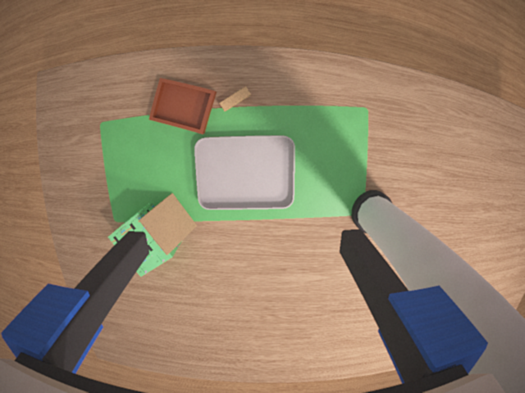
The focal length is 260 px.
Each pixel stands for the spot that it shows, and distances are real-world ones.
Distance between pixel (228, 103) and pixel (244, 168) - 5 inches
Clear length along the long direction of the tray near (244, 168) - 7 inches
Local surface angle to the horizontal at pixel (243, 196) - 0 degrees
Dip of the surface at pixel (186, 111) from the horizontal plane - 0 degrees
